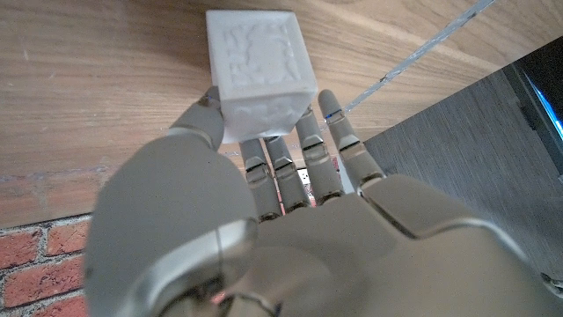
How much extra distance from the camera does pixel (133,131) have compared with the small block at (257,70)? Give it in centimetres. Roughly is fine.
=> 10 cm
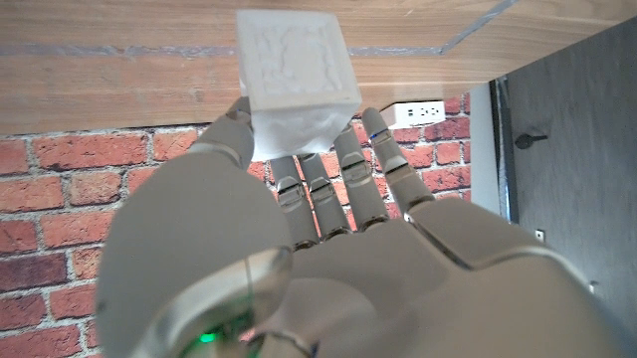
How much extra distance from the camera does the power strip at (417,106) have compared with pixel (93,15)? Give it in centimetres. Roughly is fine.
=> 34 cm
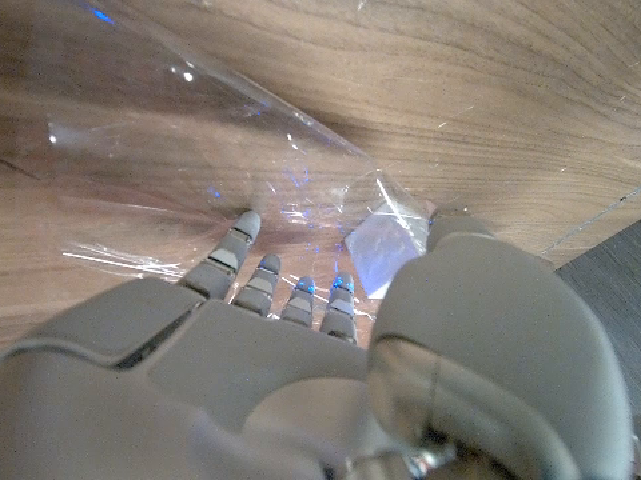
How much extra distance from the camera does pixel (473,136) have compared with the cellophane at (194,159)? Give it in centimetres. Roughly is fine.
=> 7 cm
